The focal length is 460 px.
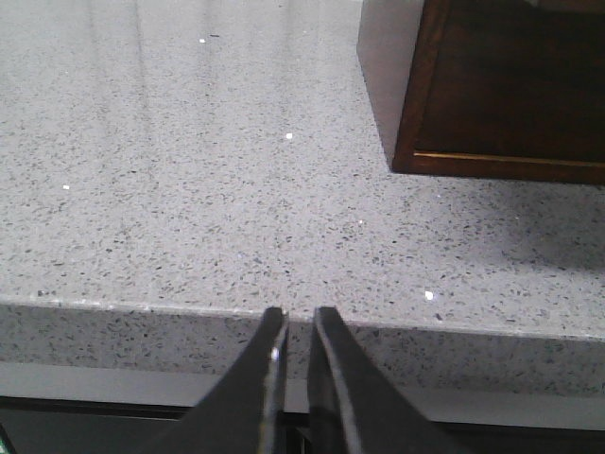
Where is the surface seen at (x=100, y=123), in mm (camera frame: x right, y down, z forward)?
(-140, -58, 324)

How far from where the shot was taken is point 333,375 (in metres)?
0.082

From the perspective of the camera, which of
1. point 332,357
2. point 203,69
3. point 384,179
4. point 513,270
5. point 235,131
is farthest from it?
point 203,69

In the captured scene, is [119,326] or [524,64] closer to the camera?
[119,326]

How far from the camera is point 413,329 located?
7.62 inches

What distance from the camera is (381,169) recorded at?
0.292m

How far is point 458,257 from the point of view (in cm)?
22.8

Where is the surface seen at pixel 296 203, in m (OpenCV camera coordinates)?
(-0.004, -0.002, 0.258)

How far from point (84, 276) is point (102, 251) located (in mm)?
17

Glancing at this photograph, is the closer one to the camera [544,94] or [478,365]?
[478,365]

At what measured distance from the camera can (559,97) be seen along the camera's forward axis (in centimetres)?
25.7

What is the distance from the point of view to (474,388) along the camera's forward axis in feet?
0.681

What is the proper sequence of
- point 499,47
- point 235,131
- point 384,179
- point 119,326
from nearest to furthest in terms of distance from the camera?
point 119,326, point 499,47, point 384,179, point 235,131

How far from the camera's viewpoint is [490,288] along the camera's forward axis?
0.212 m

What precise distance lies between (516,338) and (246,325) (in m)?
0.112

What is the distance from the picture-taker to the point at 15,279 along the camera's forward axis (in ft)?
0.661

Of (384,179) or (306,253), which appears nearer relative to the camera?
(306,253)

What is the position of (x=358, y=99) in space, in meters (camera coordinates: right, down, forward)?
(0.046, -0.090, 0.386)

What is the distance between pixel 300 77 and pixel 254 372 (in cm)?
37.2

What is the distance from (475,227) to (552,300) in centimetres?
5.4

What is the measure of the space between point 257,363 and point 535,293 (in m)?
0.170

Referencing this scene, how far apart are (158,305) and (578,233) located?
0.702 feet

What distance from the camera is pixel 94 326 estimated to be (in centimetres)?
19.7
